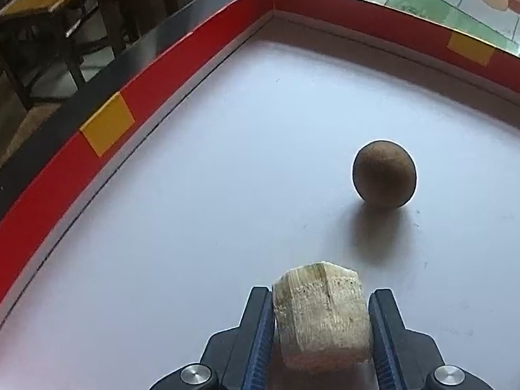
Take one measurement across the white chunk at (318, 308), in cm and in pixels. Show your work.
True span ≈ 3.1 cm
Edge pixels: (311, 264), (328, 370)
Apparent span = √((328 - 311)² + (370 - 264)²) = 107 px
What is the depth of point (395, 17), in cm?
20.2
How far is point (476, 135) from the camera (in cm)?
18.4
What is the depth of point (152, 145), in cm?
17.2
